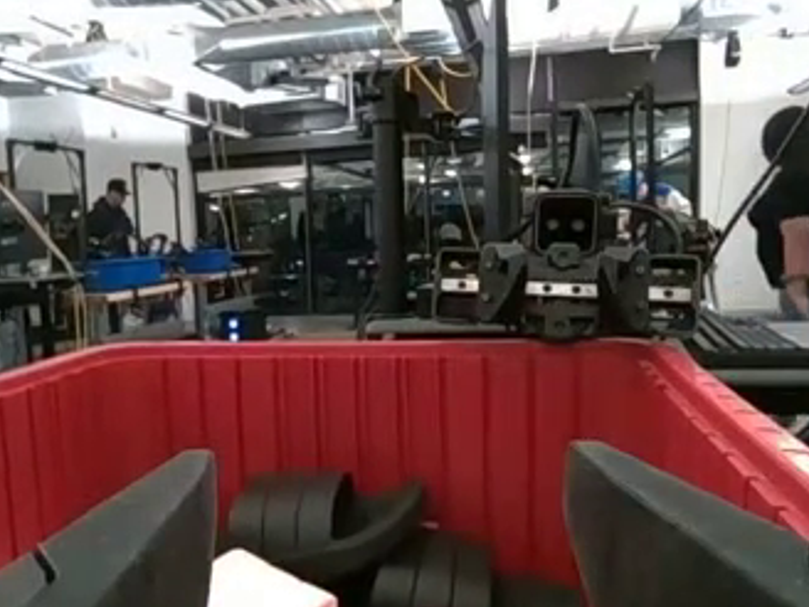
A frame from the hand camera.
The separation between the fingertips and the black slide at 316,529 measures 43.5 cm.
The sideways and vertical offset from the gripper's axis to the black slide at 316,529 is 0.7 cm to the left and 24.9 cm down.
